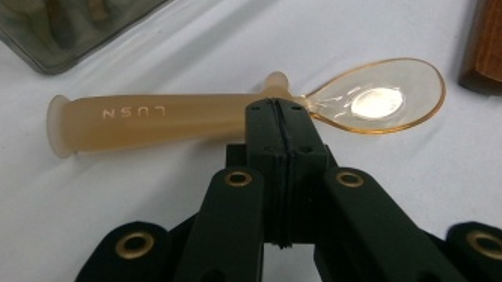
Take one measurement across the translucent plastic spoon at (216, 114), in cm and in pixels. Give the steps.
Physical size: about 14.1 cm
Endpoints: (49, 133), (443, 90)
Size in the image = sqrt((443 - 49)^2 + (133 - 90)^2) = 396 px
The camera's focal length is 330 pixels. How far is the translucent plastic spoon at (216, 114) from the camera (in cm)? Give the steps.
Distance = focal length * physical size / size in the image = 330 * 14.1 / 396 = 11.8 cm
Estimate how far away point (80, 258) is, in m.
0.10
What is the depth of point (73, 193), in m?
0.11
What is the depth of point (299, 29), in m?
0.14
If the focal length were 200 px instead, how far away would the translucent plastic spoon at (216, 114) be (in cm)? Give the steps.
Distance = focal length * physical size / size in the image = 200 * 14.1 / 396 = 7.1 cm
